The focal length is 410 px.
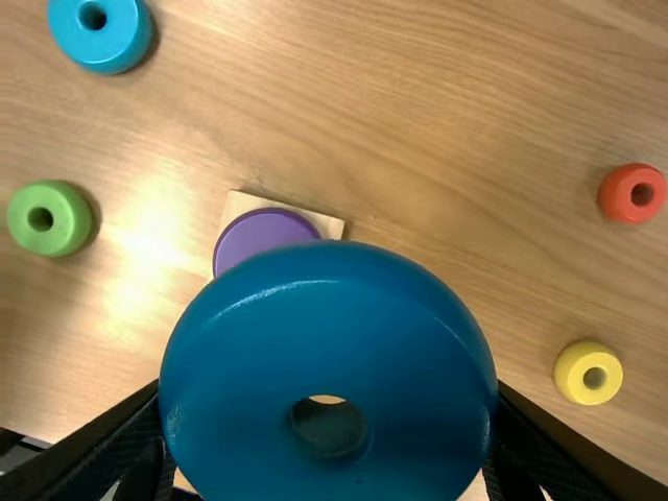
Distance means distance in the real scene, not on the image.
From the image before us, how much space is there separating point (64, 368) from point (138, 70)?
233mm

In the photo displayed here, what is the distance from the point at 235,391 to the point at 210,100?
10.23 inches

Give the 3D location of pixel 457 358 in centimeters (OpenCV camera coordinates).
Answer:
(2.3, 1.9, 7.3)

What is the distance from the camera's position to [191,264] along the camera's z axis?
0.996 ft

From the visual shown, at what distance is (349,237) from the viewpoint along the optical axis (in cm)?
30.4

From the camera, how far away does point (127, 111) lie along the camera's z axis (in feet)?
0.94

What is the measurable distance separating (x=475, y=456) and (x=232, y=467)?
4.8cm

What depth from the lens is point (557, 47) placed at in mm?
289

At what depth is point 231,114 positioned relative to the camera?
0.29 metres

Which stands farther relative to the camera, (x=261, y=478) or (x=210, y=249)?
(x=210, y=249)

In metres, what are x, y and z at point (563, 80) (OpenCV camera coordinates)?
(0.172, -0.125, 0.292)

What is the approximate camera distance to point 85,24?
0.859 feet

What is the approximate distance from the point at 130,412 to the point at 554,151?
0.32m

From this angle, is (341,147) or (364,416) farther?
(341,147)

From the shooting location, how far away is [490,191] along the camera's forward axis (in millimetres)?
303

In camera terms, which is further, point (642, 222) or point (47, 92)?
point (642, 222)

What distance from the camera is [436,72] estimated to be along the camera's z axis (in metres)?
0.29

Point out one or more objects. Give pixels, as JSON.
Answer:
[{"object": "dark blue ring", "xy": [328, 328]}]
